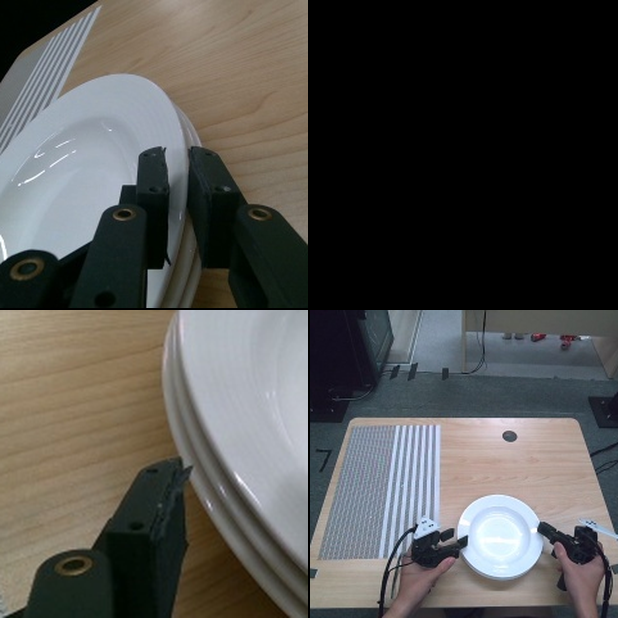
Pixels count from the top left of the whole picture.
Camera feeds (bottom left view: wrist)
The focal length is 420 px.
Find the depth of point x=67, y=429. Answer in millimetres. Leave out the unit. 163
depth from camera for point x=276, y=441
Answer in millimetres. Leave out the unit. 108
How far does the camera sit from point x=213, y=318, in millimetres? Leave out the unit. 134
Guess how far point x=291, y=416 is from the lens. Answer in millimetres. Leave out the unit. 166
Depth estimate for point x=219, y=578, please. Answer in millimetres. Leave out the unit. 144
